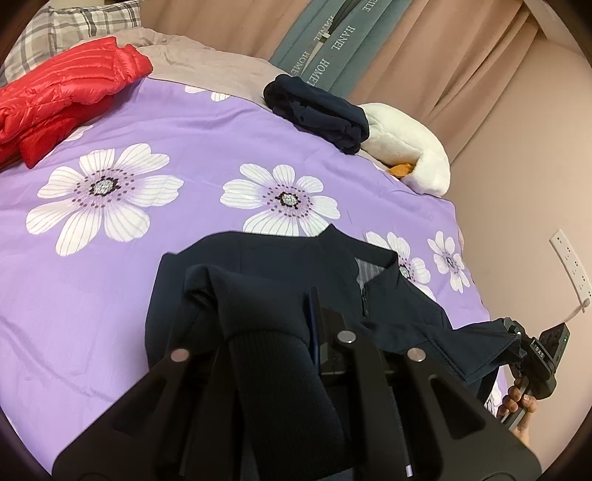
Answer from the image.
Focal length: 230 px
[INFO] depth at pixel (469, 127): 1086 millimetres
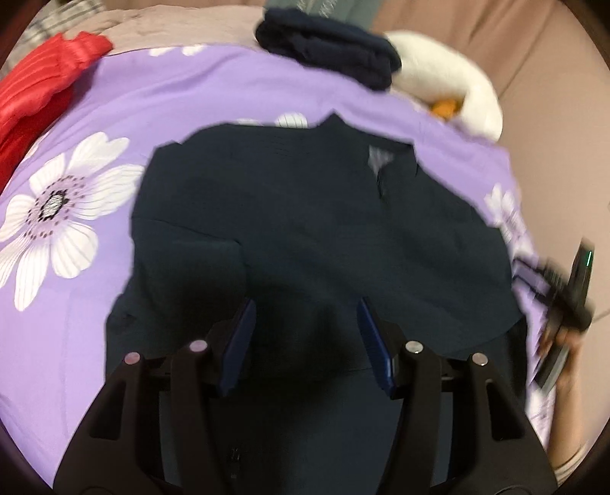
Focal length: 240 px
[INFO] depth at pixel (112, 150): 216 millimetres
